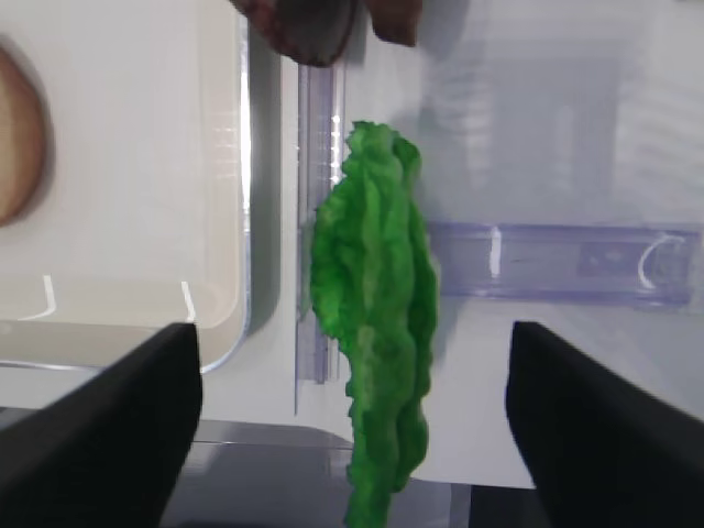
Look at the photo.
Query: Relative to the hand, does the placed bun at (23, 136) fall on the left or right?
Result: Left.
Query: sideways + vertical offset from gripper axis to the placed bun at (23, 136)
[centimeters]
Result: Left 13.4 cm, up 2.9 cm.
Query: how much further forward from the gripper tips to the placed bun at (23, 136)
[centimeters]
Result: Approx. 11.8 cm.
